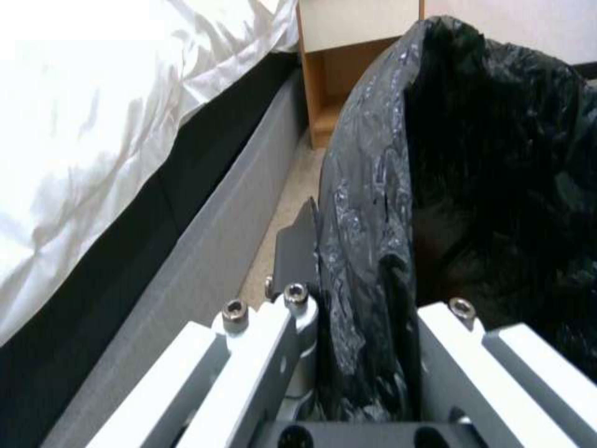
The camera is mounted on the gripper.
[request] How much farther from the viewer is the spot at pixel 215,93 than the spot at pixel 131,286 in cm? Answer in a sentence.
[reply] Along the optical axis, the spot at pixel 215,93 lies beyond the spot at pixel 131,286 by 13.9 centimeters.
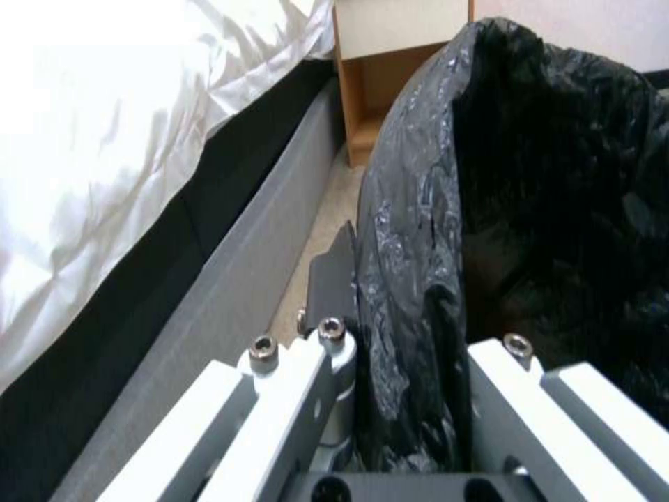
[request] How much farther from the viewer is the spot at pixel 302,28 than the spot at pixel 169,210 in cm? Answer in a sentence.
[reply] Along the optical axis, the spot at pixel 302,28 lies beyond the spot at pixel 169,210 by 27.9 centimeters.
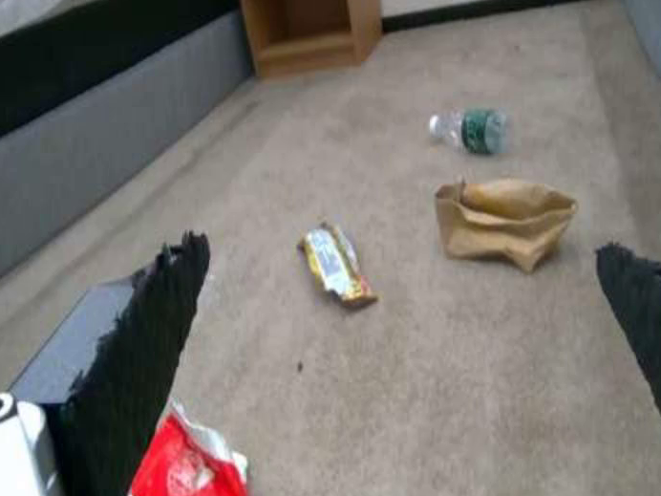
[request] How much farther from the viewer is the spot at pixel 650,110 than the spot at pixel 104,299 in cm? Answer in a sentence.
[reply] Along the optical axis, the spot at pixel 650,110 lies beyond the spot at pixel 104,299 by 76.5 centimeters.
